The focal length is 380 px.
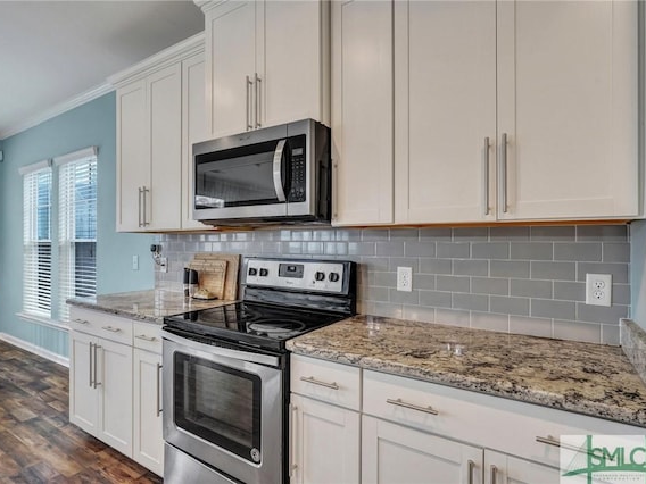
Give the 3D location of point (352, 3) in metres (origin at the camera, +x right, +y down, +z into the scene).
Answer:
(0.12, -1.03, 1.63)

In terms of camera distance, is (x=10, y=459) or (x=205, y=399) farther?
(x=10, y=459)

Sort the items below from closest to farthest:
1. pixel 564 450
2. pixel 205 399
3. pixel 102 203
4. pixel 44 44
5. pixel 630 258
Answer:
pixel 564 450 < pixel 630 258 < pixel 205 399 < pixel 44 44 < pixel 102 203

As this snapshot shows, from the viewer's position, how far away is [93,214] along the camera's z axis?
3543 millimetres

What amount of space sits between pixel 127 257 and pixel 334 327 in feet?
7.71

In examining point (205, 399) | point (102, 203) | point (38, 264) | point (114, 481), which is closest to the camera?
point (205, 399)

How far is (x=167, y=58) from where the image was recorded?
234 centimetres

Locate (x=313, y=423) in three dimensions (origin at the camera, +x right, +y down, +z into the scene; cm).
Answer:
(-4, 66, 138)

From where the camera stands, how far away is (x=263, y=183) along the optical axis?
176 cm

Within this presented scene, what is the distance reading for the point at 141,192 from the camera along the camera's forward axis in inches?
98.2

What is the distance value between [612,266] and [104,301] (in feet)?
8.64

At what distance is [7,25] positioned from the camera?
2.37 metres

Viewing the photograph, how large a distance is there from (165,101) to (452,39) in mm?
1768

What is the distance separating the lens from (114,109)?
131 inches

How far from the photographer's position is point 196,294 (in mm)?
2415

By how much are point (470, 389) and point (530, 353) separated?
36 cm

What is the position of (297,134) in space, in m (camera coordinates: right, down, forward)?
(-0.11, -0.47, 1.64)

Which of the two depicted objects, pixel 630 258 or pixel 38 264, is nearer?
pixel 630 258

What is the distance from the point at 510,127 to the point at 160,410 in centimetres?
202

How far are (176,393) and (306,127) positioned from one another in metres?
1.38

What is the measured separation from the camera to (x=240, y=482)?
5.07ft

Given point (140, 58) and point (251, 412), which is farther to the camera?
point (140, 58)

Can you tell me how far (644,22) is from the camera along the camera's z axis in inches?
44.3
